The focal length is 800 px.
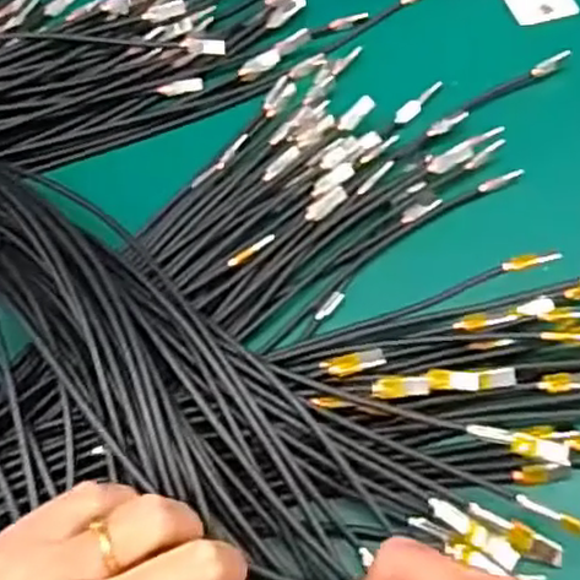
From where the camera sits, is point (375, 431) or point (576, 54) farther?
point (576, 54)

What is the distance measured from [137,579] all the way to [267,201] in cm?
19.5

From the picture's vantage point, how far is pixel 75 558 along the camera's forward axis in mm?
264

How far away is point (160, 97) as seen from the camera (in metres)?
0.445

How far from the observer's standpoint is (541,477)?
1.143 feet

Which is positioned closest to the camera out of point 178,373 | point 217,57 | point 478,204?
point 178,373

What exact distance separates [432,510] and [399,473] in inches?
0.72

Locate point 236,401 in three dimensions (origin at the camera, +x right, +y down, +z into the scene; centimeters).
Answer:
(-2.2, 4.4, 33.8)

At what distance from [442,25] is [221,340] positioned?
0.244m

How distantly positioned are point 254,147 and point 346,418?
0.153 meters

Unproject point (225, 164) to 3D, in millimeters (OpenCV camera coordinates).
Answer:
(-34, -66, 416)

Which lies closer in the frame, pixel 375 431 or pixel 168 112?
pixel 375 431

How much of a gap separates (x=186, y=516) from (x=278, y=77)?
25.9 cm

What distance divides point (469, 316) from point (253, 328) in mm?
98

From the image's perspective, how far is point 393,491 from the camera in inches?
13.45

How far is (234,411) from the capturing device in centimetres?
33.7

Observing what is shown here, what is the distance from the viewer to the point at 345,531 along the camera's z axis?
33.3cm

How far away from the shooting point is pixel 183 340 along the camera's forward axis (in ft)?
1.140

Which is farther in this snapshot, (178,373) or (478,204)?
(478,204)

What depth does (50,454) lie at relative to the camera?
34.1 cm

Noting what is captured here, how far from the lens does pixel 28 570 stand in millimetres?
263

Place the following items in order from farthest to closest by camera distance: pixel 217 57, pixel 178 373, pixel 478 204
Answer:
pixel 217 57 → pixel 478 204 → pixel 178 373

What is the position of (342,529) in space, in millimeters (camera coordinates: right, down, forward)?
(21, 91, 332)
